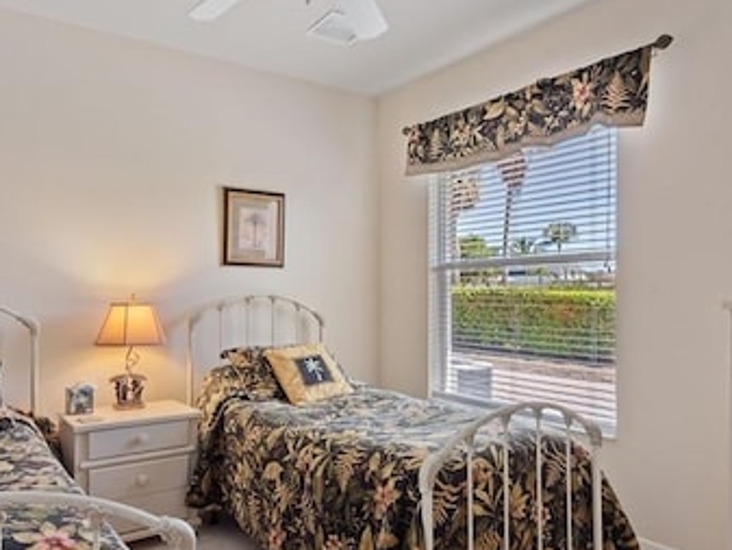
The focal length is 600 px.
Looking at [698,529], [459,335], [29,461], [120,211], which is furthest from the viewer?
[459,335]

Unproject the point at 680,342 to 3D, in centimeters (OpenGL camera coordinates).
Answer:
(133, -29, -265)

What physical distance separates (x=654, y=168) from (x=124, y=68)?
2.69 m

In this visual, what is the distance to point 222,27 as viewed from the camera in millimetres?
3131

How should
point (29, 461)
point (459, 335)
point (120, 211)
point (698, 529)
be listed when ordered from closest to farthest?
point (29, 461) → point (698, 529) → point (120, 211) → point (459, 335)

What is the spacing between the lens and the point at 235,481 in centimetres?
276

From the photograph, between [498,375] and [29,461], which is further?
[498,375]

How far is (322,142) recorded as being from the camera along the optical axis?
4.03 metres

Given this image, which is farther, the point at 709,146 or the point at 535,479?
the point at 709,146

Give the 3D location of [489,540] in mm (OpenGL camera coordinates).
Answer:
(401, -876, -1973)

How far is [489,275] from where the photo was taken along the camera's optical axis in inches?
141

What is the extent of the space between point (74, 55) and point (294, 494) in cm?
246

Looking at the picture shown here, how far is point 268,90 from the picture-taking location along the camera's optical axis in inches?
149

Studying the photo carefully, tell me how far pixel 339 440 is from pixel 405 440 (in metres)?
0.26

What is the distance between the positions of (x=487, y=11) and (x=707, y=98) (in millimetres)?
1097

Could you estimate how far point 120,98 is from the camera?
126 inches

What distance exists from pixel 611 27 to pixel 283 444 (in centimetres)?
243

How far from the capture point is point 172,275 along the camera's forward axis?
3338 millimetres

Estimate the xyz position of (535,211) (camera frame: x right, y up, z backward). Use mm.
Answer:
(897, 331, -3336)

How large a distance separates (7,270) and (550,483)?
8.55ft

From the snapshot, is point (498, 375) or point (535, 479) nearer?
point (535, 479)

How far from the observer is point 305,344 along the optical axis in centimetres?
358

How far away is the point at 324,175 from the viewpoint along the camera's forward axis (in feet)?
13.2
